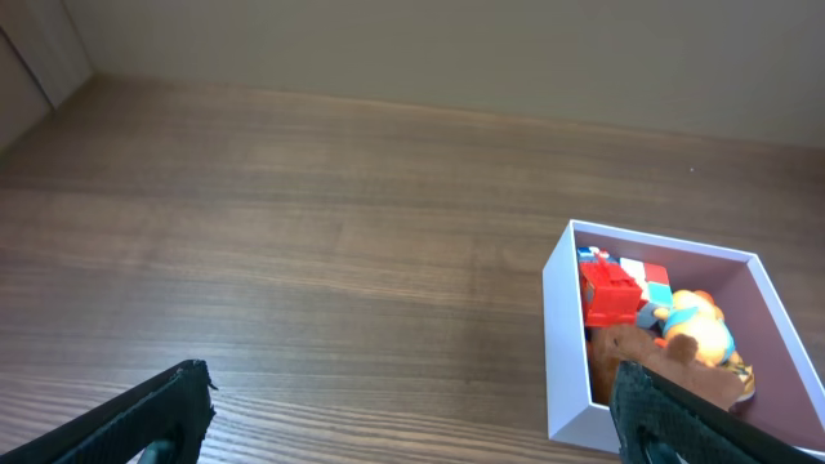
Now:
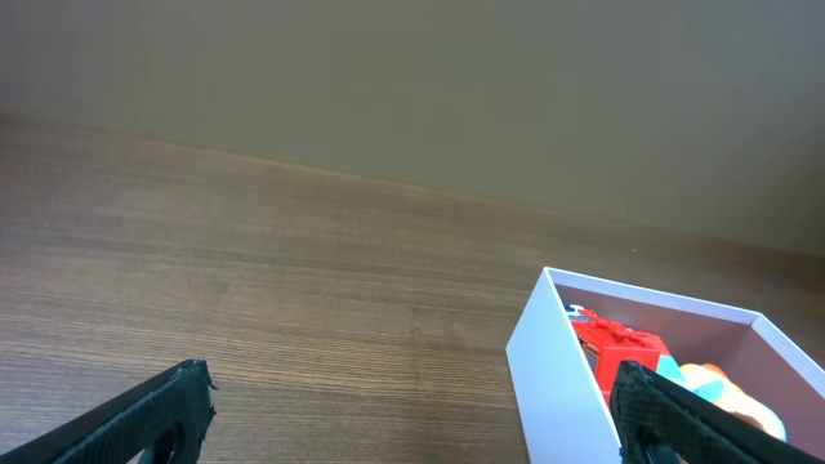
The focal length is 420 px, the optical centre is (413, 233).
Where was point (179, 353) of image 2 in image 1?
[320, 276]
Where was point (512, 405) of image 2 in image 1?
[539, 312]
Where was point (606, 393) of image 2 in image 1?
[598, 315]
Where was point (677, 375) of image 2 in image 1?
[667, 300]
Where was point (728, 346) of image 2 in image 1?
[725, 276]
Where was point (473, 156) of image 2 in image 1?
[538, 83]
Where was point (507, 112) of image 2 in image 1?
[572, 41]
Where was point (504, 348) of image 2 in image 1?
[541, 270]
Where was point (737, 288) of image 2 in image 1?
[792, 206]
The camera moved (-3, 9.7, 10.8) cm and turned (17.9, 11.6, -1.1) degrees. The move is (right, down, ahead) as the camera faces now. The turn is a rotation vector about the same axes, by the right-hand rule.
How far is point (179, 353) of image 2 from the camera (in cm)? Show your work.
Same point in image 1: (320, 276)
Lens distortion: small
Without the rotation = (320, 276) rotated by (-17.9, -11.6, 1.1) degrees = (209, 424)
Disparity in y = 424 - 353 = 71 px
Pixels from centre = 424 - 233 = 191 px
Depth = (focal length * move down - pixels from centre * move ahead) / disparity = (420 * 9.7 - 191 * 10.8) / 71 = (4074 - 2062.8) / 71 = 2011.2 / 71 = 28.3 cm
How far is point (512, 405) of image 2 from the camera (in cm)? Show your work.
Same point in image 1: (539, 312)
Lens distortion: small
Without the rotation = (539, 312) rotated by (-17.9, -11.6, 1.1) degrees = (456, 457)
Disparity in x = 456 - 512 = -56 px
Pixels from centre = 456 - 413 = 43 px
Depth = (focal length * move right - pixels from centre * move ahead) / disparity = (420 * (-3) - 43 * 10.8) / (-56) = (-1260 - 464.4) / (-56) = -1724.4 / (-56) = 30.8 cm
